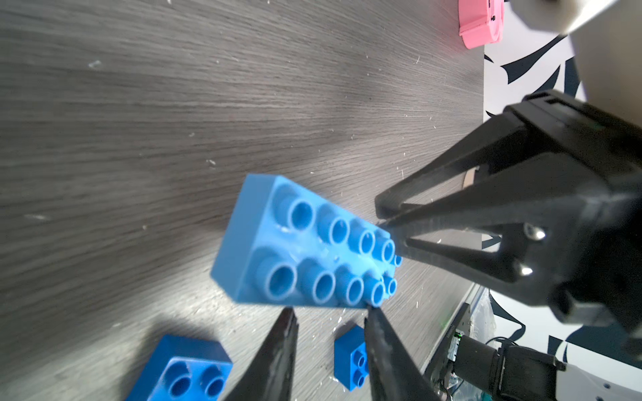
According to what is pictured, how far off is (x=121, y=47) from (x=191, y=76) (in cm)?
2.5

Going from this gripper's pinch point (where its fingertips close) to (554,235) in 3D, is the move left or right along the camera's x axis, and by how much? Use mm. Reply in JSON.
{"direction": "right", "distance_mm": 77}

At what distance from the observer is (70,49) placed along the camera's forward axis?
0.082 metres

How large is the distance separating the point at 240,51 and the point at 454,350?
19.78 inches

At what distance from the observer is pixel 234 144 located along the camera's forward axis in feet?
0.409

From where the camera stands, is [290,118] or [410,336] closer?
[290,118]

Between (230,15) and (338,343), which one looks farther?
(338,343)

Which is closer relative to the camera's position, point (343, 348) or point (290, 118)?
point (290, 118)

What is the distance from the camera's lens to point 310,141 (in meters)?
0.162

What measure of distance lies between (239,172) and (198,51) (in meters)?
0.058

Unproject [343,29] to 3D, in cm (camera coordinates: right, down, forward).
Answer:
(1.4, -12.3, 18.0)

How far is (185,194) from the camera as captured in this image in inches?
4.30

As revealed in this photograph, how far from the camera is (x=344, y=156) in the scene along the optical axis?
0.617 feet

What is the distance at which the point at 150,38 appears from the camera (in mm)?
97

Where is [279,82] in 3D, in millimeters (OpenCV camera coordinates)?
(-30, -66, 142)

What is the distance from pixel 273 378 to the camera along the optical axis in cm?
6.1

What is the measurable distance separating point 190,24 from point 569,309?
19.7 centimetres

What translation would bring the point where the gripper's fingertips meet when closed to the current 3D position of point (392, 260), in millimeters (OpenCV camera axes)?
(30, -21, 8)

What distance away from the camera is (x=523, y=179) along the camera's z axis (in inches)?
3.18

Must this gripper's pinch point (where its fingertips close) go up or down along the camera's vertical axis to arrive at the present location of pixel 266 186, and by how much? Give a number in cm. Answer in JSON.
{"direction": "up", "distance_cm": 5.2}

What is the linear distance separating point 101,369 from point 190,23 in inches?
5.78

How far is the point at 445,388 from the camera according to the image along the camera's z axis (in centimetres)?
36.4

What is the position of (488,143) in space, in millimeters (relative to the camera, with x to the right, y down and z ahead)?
(76, -22, 105)

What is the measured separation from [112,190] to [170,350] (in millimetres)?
69

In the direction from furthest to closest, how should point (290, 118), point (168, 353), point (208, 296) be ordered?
point (290, 118), point (208, 296), point (168, 353)

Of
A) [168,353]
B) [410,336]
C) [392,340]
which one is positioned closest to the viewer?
[392,340]

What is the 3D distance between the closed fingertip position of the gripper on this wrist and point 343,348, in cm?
11.5
